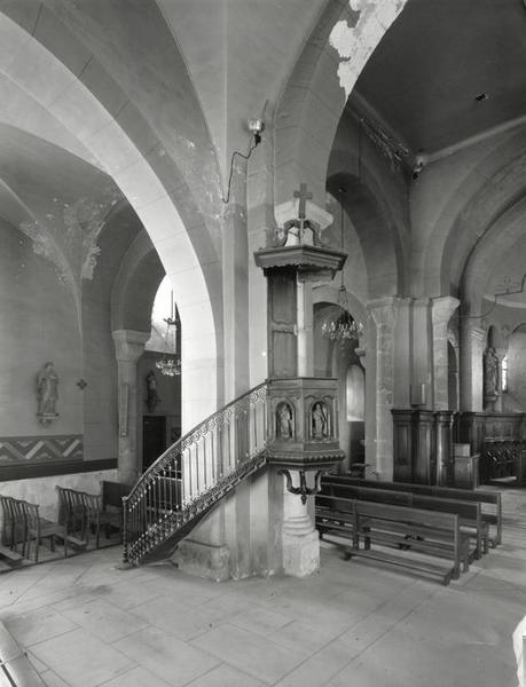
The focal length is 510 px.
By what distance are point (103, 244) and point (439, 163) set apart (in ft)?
26.0

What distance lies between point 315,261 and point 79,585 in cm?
501

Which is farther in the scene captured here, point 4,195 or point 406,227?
point 406,227

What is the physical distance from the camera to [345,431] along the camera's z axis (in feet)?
62.5

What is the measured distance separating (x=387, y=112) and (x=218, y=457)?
26.3 feet

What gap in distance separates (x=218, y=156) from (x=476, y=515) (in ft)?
20.3

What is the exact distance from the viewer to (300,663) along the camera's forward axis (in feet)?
14.1

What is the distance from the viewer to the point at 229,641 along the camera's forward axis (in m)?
4.68

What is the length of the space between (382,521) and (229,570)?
232cm

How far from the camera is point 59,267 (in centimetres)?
1091

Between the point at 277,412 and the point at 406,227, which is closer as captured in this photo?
the point at 277,412

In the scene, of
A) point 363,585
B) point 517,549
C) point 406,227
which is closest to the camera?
point 363,585

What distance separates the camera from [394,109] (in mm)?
10492

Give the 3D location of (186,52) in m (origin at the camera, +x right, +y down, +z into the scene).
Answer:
(-1.03, -3.91, 6.87)

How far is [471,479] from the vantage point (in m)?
11.2

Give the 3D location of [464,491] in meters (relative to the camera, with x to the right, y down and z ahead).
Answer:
(3.14, 2.31, 7.98)

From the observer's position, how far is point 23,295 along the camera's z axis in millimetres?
10336

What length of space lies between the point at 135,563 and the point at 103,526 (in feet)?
10.5

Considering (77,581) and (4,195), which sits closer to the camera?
(77,581)

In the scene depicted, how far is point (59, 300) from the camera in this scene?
10922 millimetres

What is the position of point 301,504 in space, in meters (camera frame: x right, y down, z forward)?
(0.51, 2.12, 6.73)

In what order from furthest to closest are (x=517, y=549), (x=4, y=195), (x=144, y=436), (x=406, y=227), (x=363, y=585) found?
(x=144, y=436) → (x=406, y=227) → (x=4, y=195) → (x=517, y=549) → (x=363, y=585)

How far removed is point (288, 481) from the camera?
646cm
